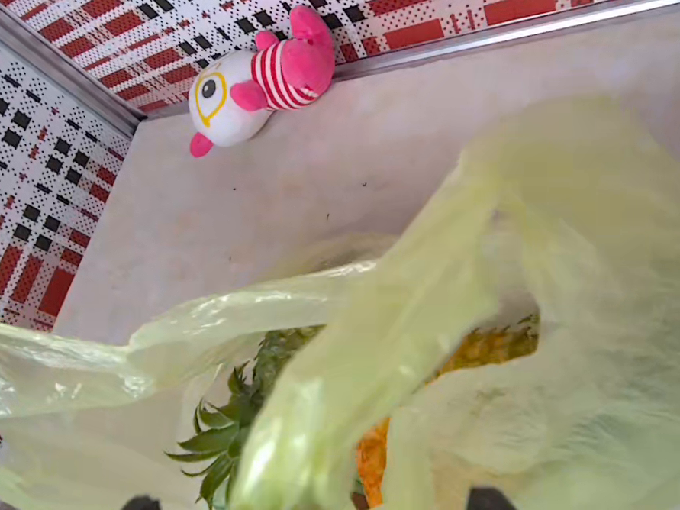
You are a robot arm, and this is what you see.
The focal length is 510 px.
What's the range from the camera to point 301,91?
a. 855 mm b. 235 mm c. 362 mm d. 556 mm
d. 556 mm

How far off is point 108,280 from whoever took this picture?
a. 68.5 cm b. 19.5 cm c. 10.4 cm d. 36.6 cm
a. 68.5 cm

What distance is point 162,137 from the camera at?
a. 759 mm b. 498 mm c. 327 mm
a. 759 mm

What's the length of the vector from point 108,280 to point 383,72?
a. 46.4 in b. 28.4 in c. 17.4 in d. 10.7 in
c. 17.4 in

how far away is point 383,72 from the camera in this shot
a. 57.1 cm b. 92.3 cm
a. 57.1 cm

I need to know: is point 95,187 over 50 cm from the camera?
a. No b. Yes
b. Yes

